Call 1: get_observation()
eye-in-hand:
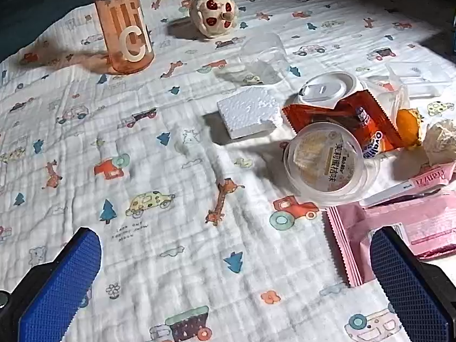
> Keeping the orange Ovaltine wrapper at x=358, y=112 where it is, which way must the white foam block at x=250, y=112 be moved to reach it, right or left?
Right
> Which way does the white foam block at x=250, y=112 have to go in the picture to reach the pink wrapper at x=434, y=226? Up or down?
Down
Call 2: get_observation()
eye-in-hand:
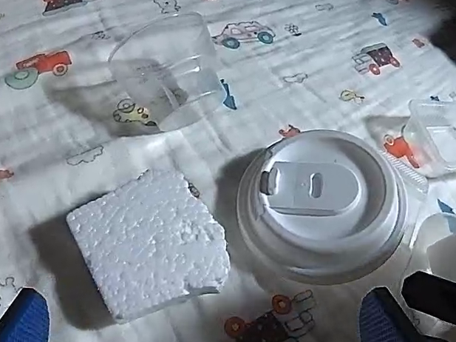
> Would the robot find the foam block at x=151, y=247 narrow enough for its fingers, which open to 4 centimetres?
Nope
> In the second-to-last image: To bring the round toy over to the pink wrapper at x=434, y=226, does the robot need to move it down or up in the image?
Down
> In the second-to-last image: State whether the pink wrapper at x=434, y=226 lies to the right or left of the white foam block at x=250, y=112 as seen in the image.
Right
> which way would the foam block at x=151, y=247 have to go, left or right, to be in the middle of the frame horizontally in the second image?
Right
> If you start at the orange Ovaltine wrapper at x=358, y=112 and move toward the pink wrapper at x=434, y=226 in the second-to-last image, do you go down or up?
Down
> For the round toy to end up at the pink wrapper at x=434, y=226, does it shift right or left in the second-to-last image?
Right
